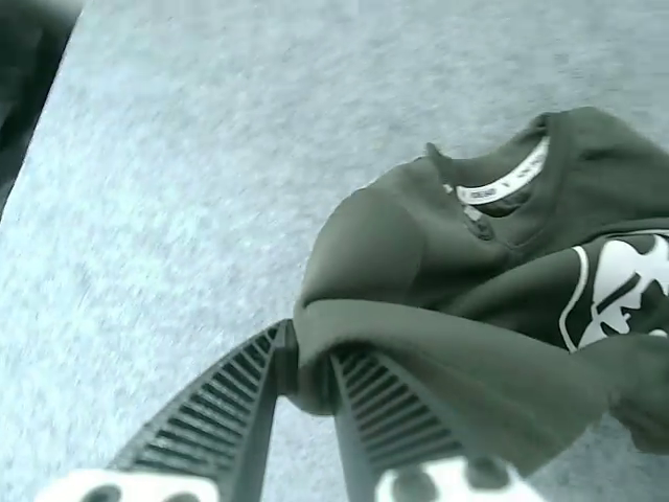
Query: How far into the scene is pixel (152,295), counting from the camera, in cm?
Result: 36.1 centimetres
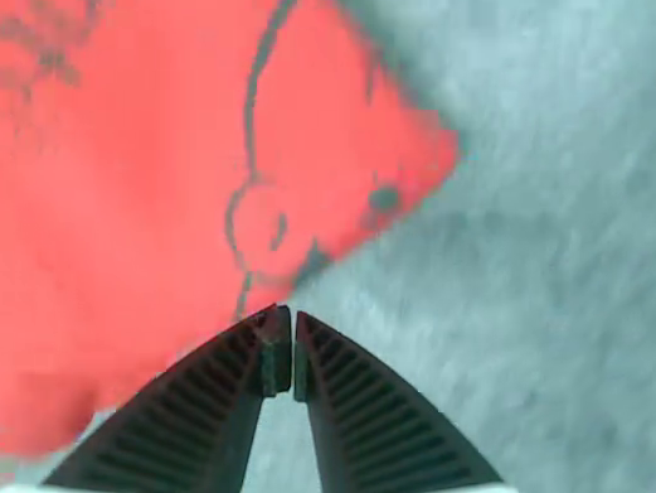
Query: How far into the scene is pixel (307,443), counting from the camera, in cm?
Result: 19.9 centimetres
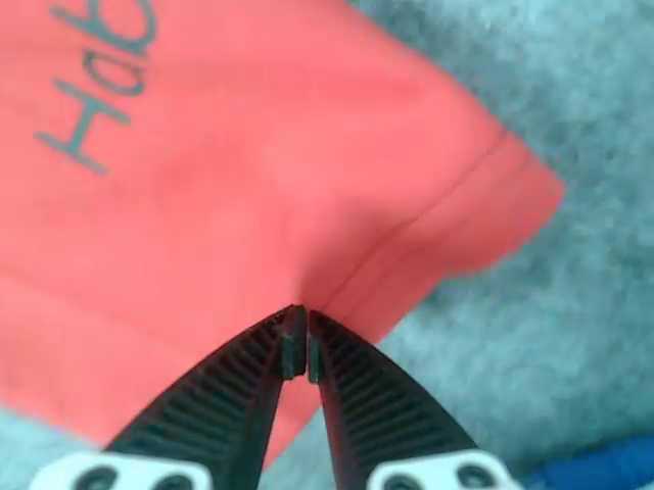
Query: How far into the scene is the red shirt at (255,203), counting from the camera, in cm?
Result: 11.2 centimetres
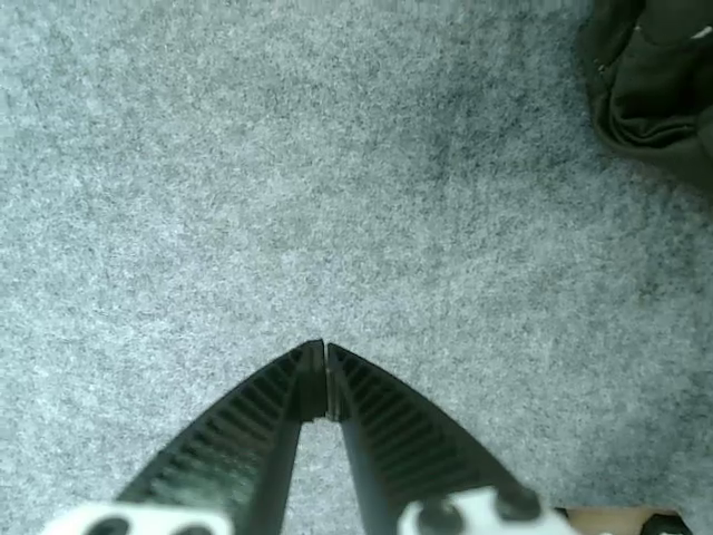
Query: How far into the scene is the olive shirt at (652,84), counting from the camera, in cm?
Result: 16.3 centimetres
